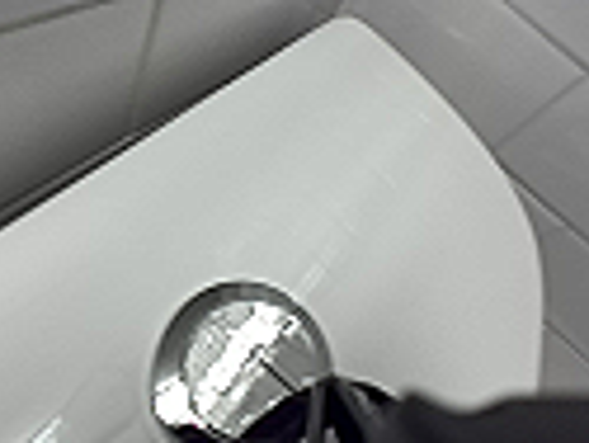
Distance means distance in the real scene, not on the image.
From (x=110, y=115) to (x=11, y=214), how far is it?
0.216ft

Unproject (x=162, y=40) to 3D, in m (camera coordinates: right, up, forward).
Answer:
(-0.061, 0.084, 0.194)

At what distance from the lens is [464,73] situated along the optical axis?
0.353 m

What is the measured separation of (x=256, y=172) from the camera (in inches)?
8.26

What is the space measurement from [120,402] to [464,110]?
34.2 cm

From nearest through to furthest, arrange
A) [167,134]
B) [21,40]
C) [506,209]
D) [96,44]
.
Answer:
1. [21,40]
2. [96,44]
3. [167,134]
4. [506,209]

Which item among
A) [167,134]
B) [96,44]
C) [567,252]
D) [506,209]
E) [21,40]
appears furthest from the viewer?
[567,252]

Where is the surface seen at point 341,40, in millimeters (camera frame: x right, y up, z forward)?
(33, 129, 306)

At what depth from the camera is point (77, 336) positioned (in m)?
0.139

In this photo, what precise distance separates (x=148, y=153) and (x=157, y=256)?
53 mm

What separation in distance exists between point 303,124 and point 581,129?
226 millimetres

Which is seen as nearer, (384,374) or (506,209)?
(384,374)

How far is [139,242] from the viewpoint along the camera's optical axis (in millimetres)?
166

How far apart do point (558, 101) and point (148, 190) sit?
30.8cm

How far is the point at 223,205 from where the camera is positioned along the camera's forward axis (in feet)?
0.629

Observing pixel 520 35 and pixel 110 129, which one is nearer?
pixel 110 129

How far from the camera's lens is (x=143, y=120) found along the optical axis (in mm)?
234

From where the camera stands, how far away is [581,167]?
0.342 meters

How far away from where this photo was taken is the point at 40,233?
0.151 metres

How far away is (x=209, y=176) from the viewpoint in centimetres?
19.7

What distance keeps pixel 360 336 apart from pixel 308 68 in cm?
17.2

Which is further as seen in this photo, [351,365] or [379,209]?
[379,209]

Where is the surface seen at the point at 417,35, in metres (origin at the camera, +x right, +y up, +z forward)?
(0.100, 0.153, 0.358)
